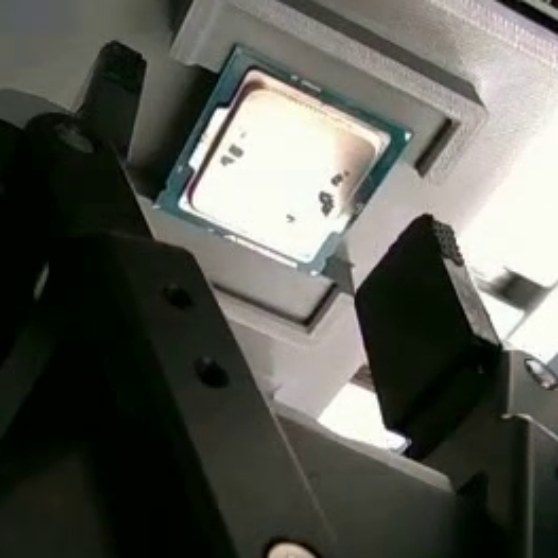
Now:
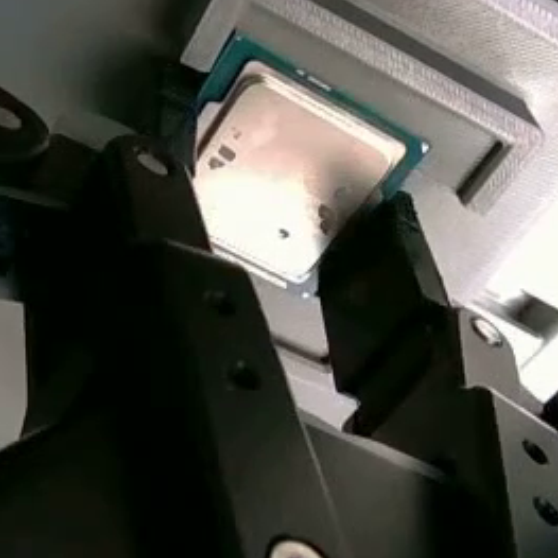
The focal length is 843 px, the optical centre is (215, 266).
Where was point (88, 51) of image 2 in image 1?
[87, 52]
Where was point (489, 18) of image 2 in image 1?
[431, 11]
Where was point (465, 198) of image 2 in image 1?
[422, 170]
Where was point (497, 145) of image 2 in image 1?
[447, 122]
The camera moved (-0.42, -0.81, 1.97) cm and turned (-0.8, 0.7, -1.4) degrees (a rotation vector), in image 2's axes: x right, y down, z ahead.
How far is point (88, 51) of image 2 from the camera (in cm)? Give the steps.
Same point in image 1: (87, 52)
Lens distortion: small
Without the rotation = (87, 52) rotated by (0.8, -0.7, 1.4) degrees = (81, 36)
Parallax in y = 36 - 51 = -15 px
Pixels from centre = 36 - 266 = -230 px
Depth = (focal length * move down - pixels from centre * move ahead) / parallax = (843 * (-0.81) - (-230) * 1.97) / (-15) = (-682.83 - (-453.1)) / (-15) = -229.73 / (-15) = 15.3 cm
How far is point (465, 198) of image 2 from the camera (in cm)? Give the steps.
Same point in image 1: (422, 170)
Lens distortion: small
Without the rotation = (422, 170) rotated by (0.8, -0.7, 1.4) degrees = (414, 163)
Parallax in x = 414 - 465 = -51 px
Pixels from centre = 414 - 215 = 199 px
Depth = (focal length * move right - pixels from centre * move ahead) / parallax = (843 * (-0.42) - 199 * 1.97) / (-51) = (-354.06 - 392.03) / (-51) = -746.09 / (-51) = 14.6 cm
